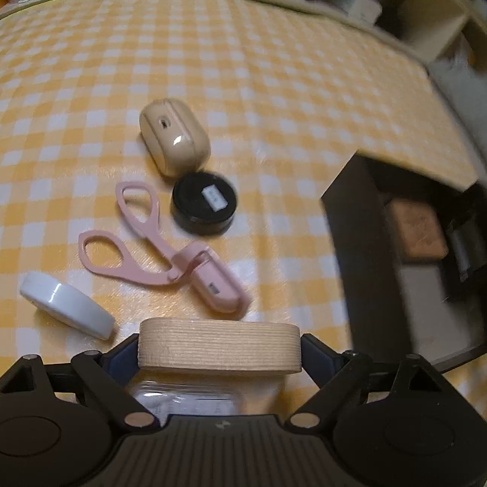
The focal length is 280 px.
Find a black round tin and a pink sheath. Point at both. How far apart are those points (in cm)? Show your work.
Black round tin: at (204, 205), depth ≈ 19.7 cm
Pink sheath: at (215, 284), depth ≈ 16.2 cm
Difference across the image ≈ 5.5 cm
Depth difference = 19.7 - 16.2 = 3.5 cm
Total distance = √(difference across the image² + depth difference²) = √(5.5² + 3.5²) = 6.5 cm
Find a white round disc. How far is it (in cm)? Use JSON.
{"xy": [67, 305], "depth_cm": 12.3}
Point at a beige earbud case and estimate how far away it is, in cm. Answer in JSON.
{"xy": [174, 143], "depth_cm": 18.8}
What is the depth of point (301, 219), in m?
0.23
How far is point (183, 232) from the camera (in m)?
0.20
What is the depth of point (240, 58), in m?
0.28
